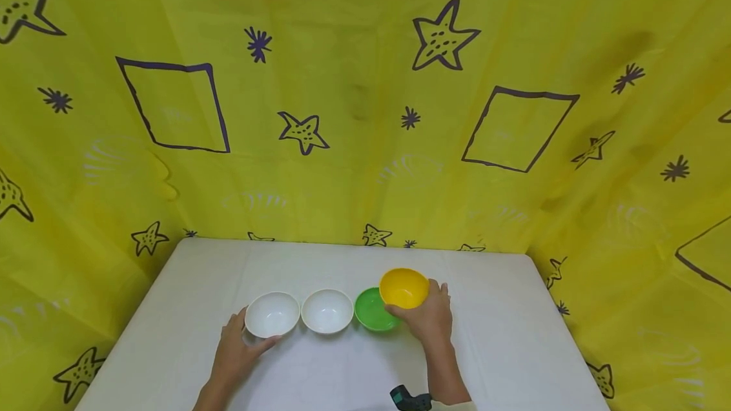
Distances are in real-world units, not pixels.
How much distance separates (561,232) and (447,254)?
299mm

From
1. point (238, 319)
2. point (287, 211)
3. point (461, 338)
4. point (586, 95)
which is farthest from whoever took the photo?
point (287, 211)

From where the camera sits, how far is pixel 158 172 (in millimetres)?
671

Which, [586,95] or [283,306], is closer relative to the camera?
[586,95]

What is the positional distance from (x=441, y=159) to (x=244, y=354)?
56.2cm

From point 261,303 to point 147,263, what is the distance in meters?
0.335

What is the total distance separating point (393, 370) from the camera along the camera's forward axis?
0.617 meters

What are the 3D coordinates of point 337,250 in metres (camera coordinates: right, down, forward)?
(-0.080, 0.144, 0.863)

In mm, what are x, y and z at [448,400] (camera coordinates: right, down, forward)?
(120, 312, 428)

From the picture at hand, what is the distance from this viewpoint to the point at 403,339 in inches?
26.24

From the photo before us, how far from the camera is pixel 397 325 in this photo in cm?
68.5

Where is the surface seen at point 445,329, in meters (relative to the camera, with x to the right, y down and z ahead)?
(0.137, 0.236, 0.512)

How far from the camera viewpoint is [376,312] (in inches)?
27.42

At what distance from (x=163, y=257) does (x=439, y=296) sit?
27.73 inches

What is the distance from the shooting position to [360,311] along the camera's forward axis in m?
0.688

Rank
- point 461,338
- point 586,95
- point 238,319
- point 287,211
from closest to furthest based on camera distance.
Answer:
point 586,95 → point 238,319 → point 461,338 → point 287,211

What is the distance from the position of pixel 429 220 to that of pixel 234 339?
1.718 ft

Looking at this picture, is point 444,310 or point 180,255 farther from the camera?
point 180,255

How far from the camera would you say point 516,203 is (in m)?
0.722

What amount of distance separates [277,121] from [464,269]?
2.061 feet

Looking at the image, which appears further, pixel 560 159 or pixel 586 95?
pixel 560 159

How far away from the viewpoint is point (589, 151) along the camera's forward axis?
63.8 centimetres

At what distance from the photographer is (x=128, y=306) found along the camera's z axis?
670 mm
